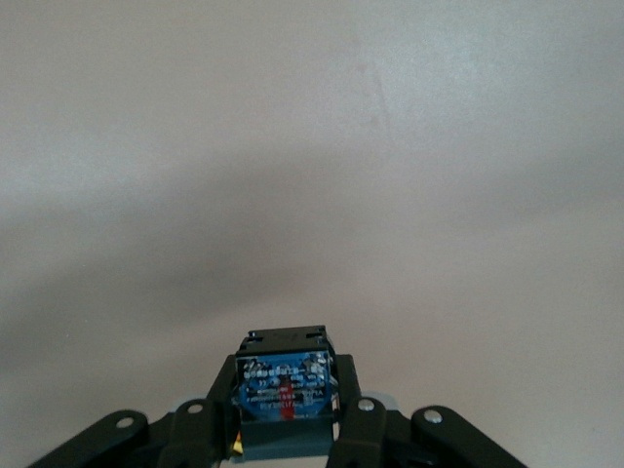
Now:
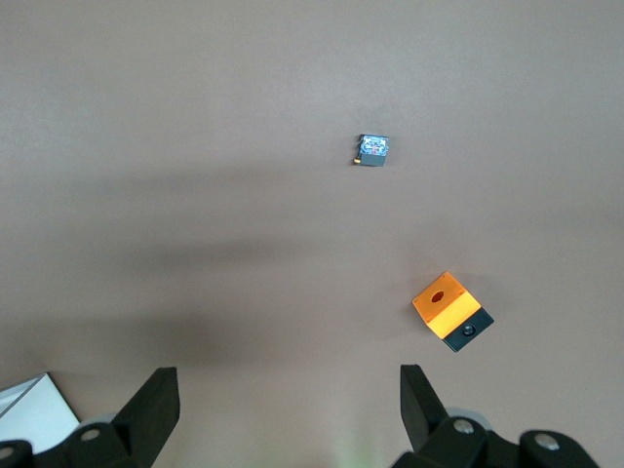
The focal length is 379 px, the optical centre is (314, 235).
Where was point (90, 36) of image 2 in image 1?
[197, 64]
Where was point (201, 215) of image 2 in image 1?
[384, 280]
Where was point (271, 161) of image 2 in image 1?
[478, 182]
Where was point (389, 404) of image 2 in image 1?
out of view
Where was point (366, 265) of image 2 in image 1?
out of view
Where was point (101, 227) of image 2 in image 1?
[249, 322]
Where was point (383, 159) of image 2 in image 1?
out of view
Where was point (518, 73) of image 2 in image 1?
out of view
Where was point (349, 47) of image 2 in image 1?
out of view
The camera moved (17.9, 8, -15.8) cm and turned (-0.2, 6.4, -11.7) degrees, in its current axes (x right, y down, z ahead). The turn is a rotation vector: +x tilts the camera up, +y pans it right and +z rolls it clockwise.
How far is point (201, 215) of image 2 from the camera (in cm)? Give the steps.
Match in image 1: (384, 280)
Lens distortion: small
Without the rotation = (384, 280) rotated by (0.2, -6.4, 11.7) degrees = (331, 287)
Parallax in x = 331 - 201 = 130 px
Pixels from centre = 331 - 314 = 17 px
Depth = (focal length * move right - pixels from centre * move ahead) / parallax = (379 * 17.9 - 17 * (-15.8)) / 130 = (6784.1 - (-268.6)) / 130 = 7052.7 / 130 = 54.3 cm
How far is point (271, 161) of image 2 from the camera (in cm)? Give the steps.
Match in image 1: (478, 182)
Lens distortion: small
Without the rotation = (478, 182) rotated by (0.2, -6.4, 11.7) degrees = (437, 212)
Parallax in x = 437 - 271 = 166 px
Pixels from centre = 437 - 314 = 123 px
Depth = (focal length * move right - pixels from centre * move ahead) / parallax = (379 * 17.9 - 123 * (-15.8)) / 166 = (6784.1 - (-1943.4)) / 166 = 8727.5 / 166 = 52.6 cm
